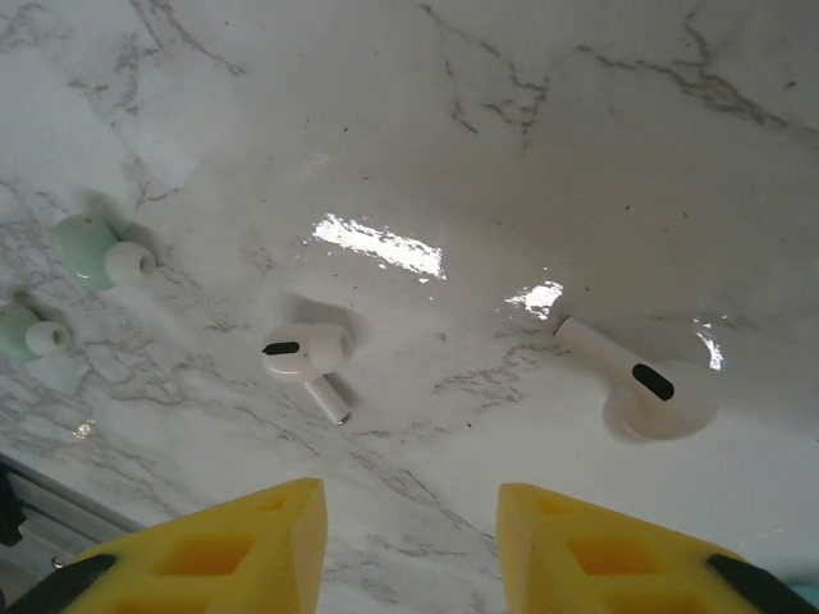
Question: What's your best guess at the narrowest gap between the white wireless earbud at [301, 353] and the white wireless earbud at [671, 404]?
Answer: Around 5.0 cm.

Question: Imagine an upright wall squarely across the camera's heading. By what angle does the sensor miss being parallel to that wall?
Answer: Around 54 deg.

